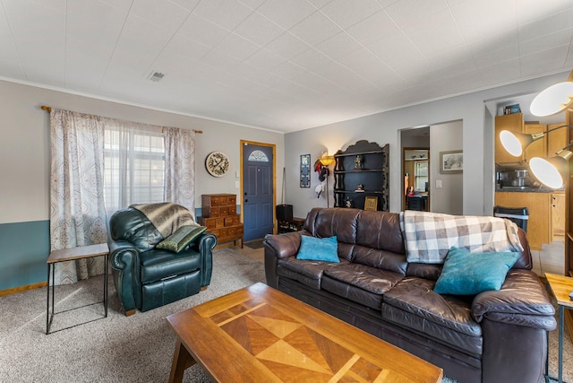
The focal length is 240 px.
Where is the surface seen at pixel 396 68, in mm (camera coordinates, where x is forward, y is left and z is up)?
(2600, -1178, 1318)

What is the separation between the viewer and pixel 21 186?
2.93 meters

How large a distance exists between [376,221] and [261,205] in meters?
3.26

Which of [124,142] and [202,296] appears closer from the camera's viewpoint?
[202,296]

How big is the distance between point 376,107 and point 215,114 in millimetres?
2776

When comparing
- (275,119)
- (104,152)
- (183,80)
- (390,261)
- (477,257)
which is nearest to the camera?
(477,257)

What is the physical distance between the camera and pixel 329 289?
2.15m

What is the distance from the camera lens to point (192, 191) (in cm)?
427

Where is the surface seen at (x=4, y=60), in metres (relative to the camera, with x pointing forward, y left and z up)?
(2.40, 2.81, 1.30)

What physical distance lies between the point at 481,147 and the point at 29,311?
547cm

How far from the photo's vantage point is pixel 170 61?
7.98 ft

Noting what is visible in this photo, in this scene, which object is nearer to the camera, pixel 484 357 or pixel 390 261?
pixel 484 357

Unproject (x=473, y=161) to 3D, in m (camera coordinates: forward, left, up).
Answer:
(3.24, -2.50, 0.41)

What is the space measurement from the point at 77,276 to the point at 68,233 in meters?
0.58

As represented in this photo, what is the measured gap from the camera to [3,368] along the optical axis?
1.67 metres

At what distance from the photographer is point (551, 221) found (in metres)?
3.73

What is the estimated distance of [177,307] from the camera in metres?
2.48

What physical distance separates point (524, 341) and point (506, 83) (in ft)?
10.0

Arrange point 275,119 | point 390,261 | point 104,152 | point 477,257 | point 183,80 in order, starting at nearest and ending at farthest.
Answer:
point 477,257
point 390,261
point 183,80
point 104,152
point 275,119

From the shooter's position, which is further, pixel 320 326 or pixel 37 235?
pixel 37 235

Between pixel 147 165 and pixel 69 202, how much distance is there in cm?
107

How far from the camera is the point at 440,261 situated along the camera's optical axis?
212 centimetres

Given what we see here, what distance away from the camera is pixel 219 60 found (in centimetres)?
242
